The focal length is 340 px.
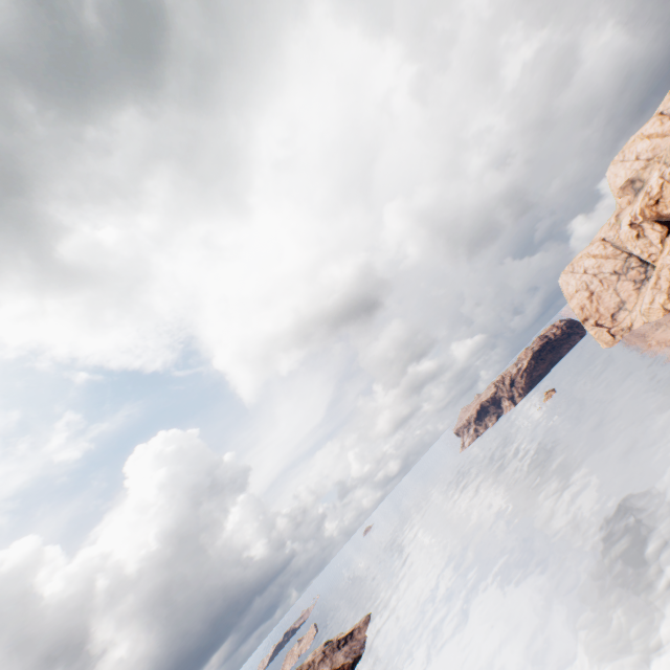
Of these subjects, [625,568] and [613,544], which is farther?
[613,544]

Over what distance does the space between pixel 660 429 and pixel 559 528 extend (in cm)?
2360

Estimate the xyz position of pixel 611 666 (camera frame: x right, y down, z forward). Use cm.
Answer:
(2753, 3295, 3331)

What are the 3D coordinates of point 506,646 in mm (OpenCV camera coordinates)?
(24445, 44480, 47844)

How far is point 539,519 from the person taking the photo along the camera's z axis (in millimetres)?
66812

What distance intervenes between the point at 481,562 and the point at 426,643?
19.3 m

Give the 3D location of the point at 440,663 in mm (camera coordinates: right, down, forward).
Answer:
(18294, 57067, 58250)

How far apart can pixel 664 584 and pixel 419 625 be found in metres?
59.2

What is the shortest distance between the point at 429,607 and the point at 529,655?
139 ft

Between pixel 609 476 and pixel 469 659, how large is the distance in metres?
37.7

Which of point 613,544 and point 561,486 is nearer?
point 613,544

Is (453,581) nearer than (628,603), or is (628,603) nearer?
(628,603)

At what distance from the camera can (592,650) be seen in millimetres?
36312

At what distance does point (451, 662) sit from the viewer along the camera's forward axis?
5575 centimetres

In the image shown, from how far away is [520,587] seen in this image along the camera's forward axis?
181 ft

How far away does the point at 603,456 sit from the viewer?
212 ft

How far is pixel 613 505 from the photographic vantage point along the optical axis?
51312mm

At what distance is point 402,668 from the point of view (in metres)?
67.8

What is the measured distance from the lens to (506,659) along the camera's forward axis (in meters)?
46.0

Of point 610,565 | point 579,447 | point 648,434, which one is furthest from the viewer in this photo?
point 579,447

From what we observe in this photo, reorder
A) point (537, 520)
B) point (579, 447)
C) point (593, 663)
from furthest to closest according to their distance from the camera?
point (579, 447)
point (537, 520)
point (593, 663)

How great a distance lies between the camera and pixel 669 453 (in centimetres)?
4962

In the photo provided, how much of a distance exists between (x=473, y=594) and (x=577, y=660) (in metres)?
33.3
